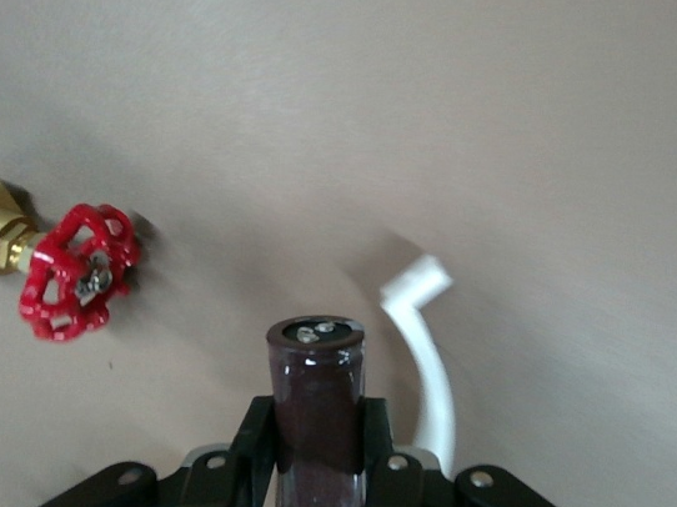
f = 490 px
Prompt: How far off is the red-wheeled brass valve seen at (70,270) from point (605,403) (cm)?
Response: 22.0cm

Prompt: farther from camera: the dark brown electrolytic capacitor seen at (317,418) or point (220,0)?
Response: point (220,0)

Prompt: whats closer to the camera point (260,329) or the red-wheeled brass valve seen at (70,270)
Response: the red-wheeled brass valve seen at (70,270)

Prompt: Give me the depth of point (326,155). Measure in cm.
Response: 19.5cm

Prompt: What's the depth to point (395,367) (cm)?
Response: 20.7cm

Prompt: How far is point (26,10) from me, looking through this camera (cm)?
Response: 18.7cm

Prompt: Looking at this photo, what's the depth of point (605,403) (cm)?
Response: 21.0cm

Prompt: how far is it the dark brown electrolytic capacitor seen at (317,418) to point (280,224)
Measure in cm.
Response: 8.6cm

